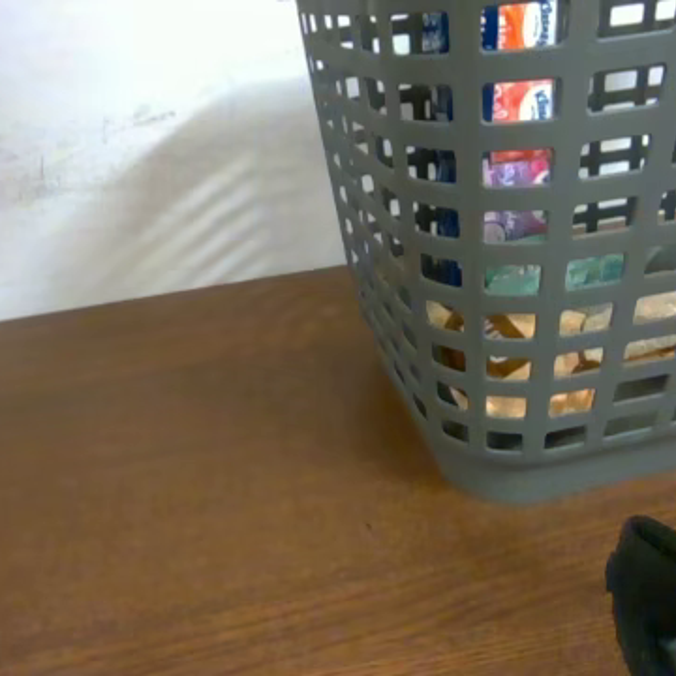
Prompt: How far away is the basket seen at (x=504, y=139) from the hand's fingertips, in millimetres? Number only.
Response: 160

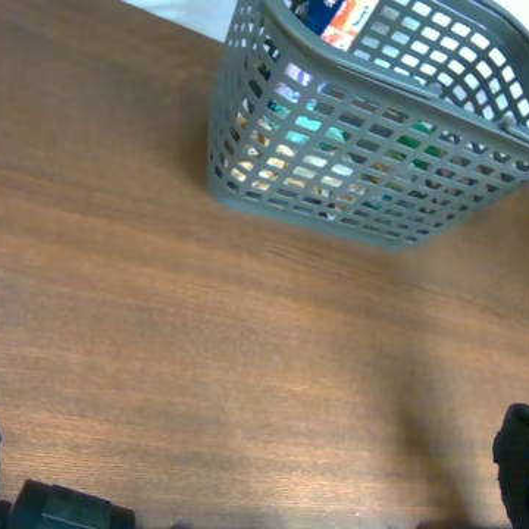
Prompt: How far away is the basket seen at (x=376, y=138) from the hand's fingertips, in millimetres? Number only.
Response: 444

